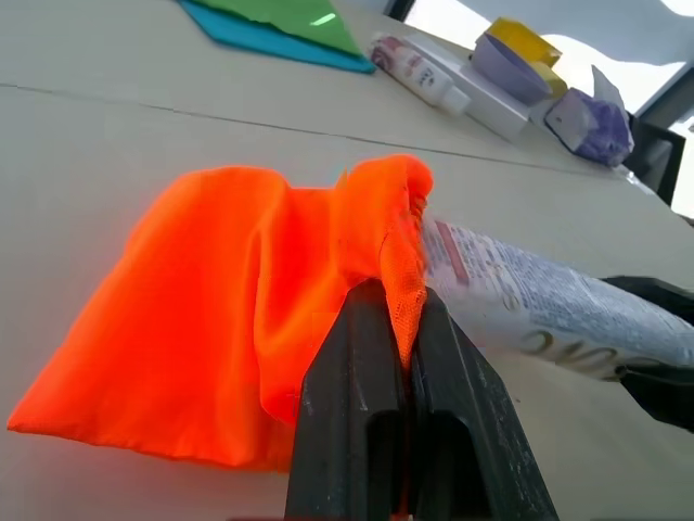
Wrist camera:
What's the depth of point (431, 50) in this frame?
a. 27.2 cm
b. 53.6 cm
b
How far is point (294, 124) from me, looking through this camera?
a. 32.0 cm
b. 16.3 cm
a
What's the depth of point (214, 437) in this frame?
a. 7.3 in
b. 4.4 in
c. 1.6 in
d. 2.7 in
b
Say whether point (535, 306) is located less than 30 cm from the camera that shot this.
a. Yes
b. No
a
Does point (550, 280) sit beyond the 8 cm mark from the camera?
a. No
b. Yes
b
